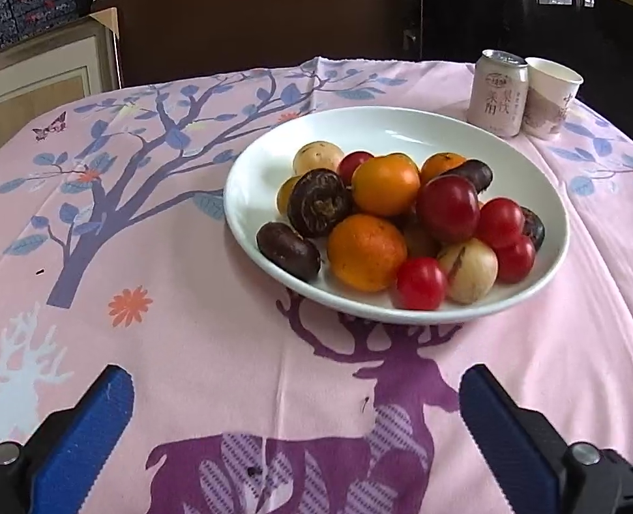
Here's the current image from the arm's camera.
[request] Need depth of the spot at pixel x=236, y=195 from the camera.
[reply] roughly 276 mm
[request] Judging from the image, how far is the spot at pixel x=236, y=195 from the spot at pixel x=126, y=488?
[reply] roughly 201 mm
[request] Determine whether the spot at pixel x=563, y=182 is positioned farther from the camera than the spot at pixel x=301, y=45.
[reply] no
